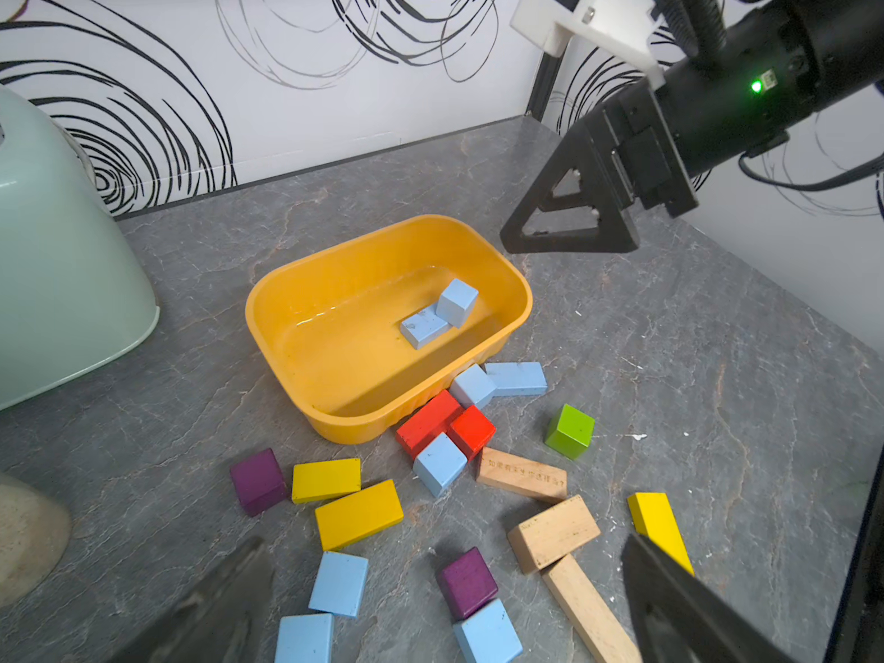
How far to the side of the end effector does the blue block at 342,570 lie? -> left by 66 millimeters
gripper pushed 170 millimeters where it points... still short of the cube at 256,474? Reply YES or NO. -> NO
side-to-side offset of the yellow bin at 331,306 from fingertips -> left by 119 millimeters
L/R offset to the cube at 256,474 from the tips? -> left by 134 millimeters
